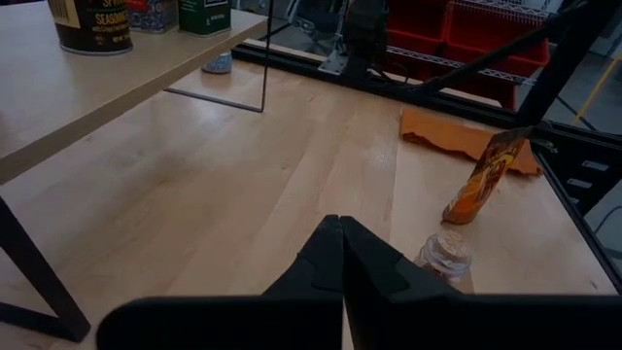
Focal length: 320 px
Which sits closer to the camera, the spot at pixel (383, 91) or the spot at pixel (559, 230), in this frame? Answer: The spot at pixel (559, 230).
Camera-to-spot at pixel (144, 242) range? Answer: Approximately 27.5 centimetres.
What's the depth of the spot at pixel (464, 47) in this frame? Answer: Approximately 174.2 centimetres.
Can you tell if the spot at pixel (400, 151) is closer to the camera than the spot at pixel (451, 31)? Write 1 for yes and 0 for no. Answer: 1
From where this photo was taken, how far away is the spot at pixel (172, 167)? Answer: Approximately 36.5 centimetres.
